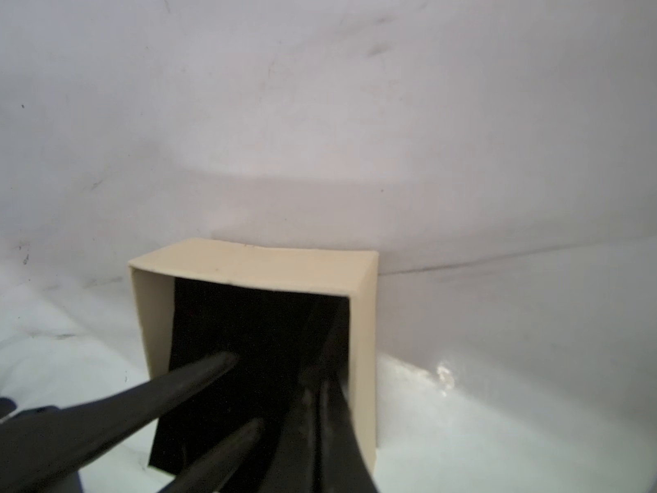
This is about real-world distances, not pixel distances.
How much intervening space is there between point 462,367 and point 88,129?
0.679 ft

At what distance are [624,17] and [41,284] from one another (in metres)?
0.320

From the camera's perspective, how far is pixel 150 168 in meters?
0.130

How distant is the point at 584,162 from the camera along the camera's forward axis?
7.7 centimetres

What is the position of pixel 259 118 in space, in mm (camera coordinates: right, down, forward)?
(-27, -47, 105)

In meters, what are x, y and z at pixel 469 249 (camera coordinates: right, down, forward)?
(0.045, 0.001, 0.091)

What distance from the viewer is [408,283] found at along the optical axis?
0.100m

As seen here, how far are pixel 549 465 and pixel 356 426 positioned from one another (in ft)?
0.224

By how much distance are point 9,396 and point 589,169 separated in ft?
1.510

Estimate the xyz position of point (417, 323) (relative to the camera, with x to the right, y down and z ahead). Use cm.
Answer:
(3.2, 2.6, 10.3)

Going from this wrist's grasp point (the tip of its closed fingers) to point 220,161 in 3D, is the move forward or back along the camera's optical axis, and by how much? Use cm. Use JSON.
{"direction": "forward", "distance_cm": 1.8}

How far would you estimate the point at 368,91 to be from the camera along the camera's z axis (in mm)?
90

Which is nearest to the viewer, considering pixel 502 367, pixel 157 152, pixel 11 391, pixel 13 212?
pixel 502 367

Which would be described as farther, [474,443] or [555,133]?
[474,443]

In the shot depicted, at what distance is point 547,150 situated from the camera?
79 millimetres

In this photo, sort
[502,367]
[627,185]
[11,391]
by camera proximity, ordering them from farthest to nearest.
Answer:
[11,391] → [502,367] → [627,185]

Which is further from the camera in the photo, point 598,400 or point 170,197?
point 170,197

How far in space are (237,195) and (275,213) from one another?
2.0 centimetres

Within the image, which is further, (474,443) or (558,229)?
(474,443)

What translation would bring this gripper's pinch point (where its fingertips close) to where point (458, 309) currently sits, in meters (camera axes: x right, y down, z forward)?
(0.049, -0.028, 0.000)

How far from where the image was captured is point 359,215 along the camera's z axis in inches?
3.96

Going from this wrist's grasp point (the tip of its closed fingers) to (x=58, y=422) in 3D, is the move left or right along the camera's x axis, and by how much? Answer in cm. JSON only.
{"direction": "left", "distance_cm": 6.0}

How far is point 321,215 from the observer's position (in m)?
0.105

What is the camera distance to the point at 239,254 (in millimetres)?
108

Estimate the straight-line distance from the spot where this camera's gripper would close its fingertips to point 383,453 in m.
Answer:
0.049

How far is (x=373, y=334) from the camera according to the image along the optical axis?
0.345 ft

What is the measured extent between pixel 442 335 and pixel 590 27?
89mm
